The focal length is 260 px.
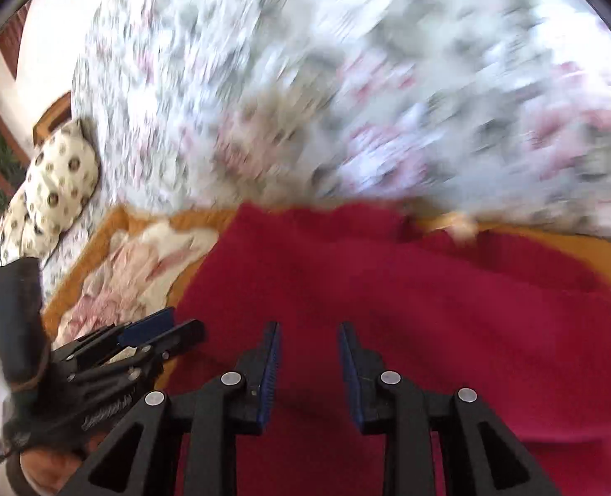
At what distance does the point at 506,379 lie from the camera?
9.8 cm

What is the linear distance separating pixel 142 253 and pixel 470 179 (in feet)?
1.49

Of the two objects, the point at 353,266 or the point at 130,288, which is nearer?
the point at 353,266

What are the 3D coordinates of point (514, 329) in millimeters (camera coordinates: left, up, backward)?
(-130, -48, -114)

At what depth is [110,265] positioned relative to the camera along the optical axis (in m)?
0.40

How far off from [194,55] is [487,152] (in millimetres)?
334

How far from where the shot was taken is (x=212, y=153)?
288 millimetres

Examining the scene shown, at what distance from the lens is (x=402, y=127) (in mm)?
176

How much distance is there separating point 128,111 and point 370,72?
0.44 m

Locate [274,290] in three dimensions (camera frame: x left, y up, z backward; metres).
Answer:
(0.022, -0.031, -0.183)

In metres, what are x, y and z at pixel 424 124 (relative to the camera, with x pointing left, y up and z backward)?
(-0.091, 0.096, -0.166)

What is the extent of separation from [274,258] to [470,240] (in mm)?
156

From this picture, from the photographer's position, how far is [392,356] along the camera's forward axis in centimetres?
13.2

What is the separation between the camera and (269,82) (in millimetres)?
207

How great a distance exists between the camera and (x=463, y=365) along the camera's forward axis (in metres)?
0.12

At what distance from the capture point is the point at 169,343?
0.15 meters

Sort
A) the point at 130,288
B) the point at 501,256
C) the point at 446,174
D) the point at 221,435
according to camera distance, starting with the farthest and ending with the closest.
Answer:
1. the point at 130,288
2. the point at 446,174
3. the point at 501,256
4. the point at 221,435

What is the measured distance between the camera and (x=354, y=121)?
19.3 centimetres

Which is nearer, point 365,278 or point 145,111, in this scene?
point 365,278

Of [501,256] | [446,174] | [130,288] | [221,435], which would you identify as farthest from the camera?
[130,288]

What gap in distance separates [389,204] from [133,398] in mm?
246

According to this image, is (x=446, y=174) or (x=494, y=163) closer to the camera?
(x=494, y=163)

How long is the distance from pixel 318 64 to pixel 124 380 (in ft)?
0.88
